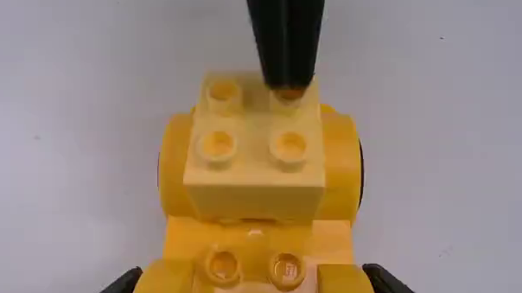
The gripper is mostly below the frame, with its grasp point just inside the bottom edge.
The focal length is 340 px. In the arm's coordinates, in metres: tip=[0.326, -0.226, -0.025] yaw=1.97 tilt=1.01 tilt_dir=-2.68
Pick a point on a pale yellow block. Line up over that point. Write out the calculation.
Pale yellow block: pixel (254, 170)
Where the gripper would land: (254, 284)
Offset right in the image ~ 0.004 m
Offset up in the image ~ 0.019 m
Image right, in the arm's axes = (cos(yaw), sin(yaw)) = (cos(1.97), sin(1.97)) = (-0.389, 0.921)
Image up, in the arm's axes = (-sin(yaw), cos(yaw)) = (-0.921, -0.389)
Move = offset right * image right + offset up * image up = 0.004 * (-0.389, 0.921) + 0.019 * (-0.921, -0.389) = (-0.019, -0.004) m
Target = tip + move = (0.326, -0.226) + (-0.019, -0.004) = (0.307, -0.230) m
Length of the move = sqrt((-0.019)**2 + (-0.004)**2) = 0.019 m
Lined up already (within 0.02 m)? 0.019 < 0.02, so yes
